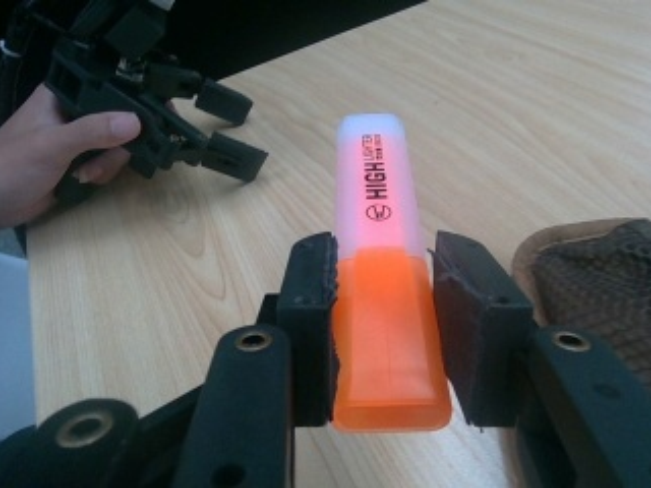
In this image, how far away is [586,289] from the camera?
0.149 metres

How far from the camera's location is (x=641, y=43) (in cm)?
35.1

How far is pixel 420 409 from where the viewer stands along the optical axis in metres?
0.077

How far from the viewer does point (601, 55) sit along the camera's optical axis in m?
0.347

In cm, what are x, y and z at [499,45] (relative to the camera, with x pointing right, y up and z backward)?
(15.7, 17.9, -38.9)

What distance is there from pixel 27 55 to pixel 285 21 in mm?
282

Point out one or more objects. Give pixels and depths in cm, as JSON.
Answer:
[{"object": "orange highlighter", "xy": [379, 265], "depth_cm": 9.6}]

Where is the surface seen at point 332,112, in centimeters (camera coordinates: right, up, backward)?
(0.6, 10.6, -35.7)

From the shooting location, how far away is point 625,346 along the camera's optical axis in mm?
131

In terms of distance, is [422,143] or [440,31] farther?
[440,31]

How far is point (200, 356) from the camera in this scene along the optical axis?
0.718 ft

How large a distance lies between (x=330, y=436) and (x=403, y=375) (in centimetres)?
11.5

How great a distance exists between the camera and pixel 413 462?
0.167 m

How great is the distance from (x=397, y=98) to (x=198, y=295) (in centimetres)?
22.3

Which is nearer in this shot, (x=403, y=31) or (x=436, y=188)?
(x=436, y=188)

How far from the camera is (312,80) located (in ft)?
1.323

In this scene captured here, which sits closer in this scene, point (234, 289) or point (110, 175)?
point (234, 289)

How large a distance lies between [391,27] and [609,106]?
0.241 m
